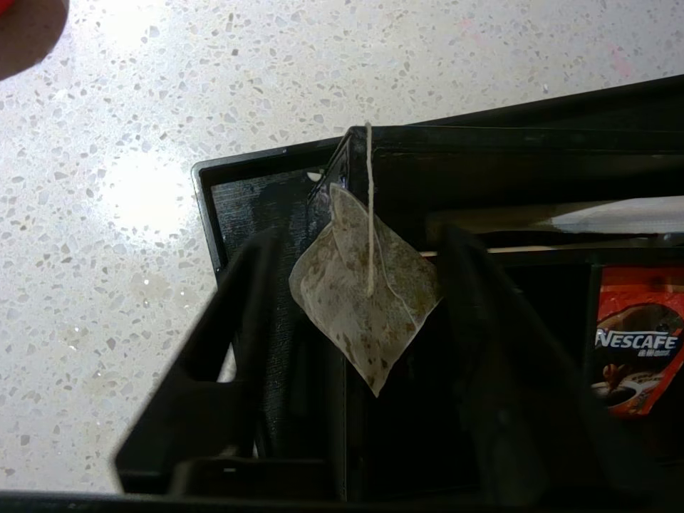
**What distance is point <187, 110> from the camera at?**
~20.0 centimetres

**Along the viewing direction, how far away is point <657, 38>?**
~26.6 centimetres

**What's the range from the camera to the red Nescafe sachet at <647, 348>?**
~18.1 centimetres

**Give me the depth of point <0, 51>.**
~18.9 centimetres

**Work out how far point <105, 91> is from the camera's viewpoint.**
~19.5 centimetres

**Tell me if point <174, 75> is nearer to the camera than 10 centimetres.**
no

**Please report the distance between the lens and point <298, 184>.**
~20.6 centimetres

